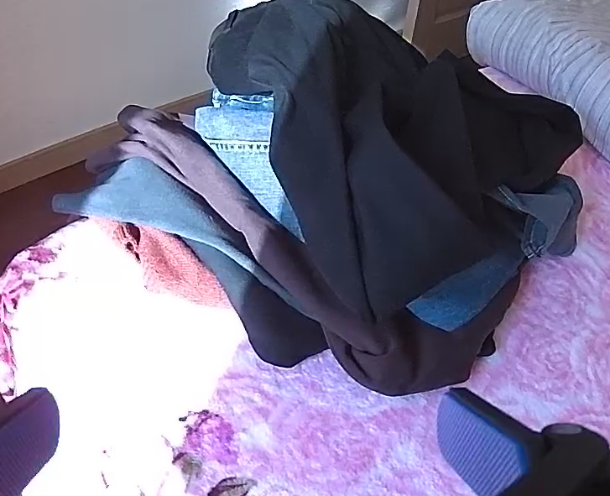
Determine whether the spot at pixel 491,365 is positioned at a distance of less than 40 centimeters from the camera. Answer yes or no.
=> no
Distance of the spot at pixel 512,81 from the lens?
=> Around 110.0 centimeters.
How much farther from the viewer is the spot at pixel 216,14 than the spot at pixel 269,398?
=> Something like 109.8 centimeters.
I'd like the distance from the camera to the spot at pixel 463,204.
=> It's roughly 55.7 centimeters from the lens.
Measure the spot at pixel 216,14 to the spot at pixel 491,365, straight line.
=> roughly 137.2 centimeters
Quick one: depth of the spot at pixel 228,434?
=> It's about 55.8 centimeters away.
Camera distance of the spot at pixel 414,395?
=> Its depth is about 61.8 centimeters.
